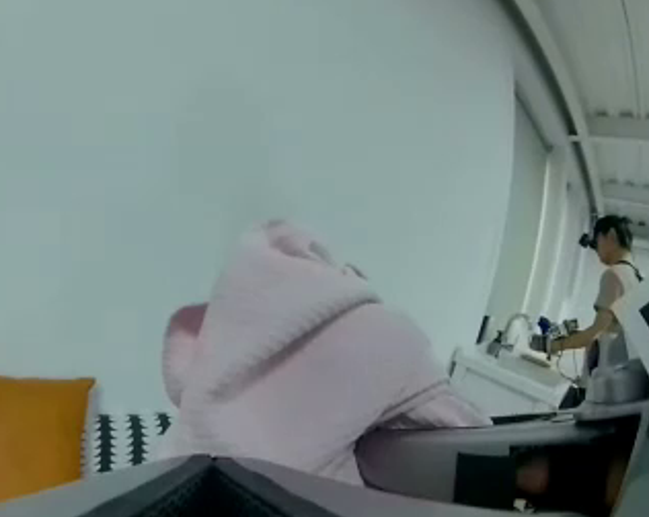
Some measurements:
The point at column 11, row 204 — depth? 32.3 cm.
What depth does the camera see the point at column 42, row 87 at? 33.3 cm.
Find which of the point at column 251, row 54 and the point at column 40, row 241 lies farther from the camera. The point at column 251, row 54.
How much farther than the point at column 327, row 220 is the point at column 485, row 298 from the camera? 73.5 cm.
